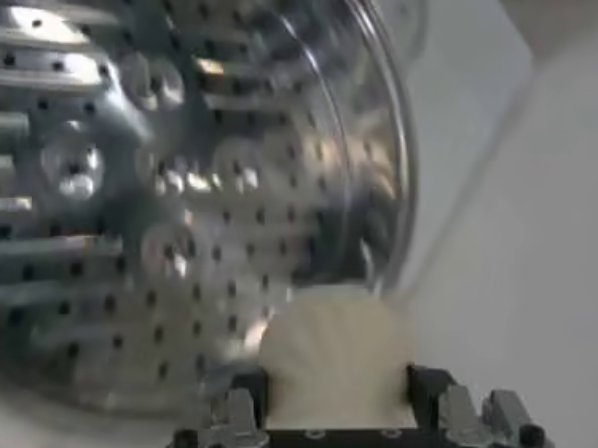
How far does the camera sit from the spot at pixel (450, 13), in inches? 27.5 inches
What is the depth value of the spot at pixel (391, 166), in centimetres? 36.1 centimetres
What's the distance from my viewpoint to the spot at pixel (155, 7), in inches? 13.6 inches
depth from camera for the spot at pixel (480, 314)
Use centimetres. 52.5 centimetres
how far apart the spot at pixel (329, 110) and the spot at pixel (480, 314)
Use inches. 10.9 inches
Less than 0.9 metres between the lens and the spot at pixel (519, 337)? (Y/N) Y
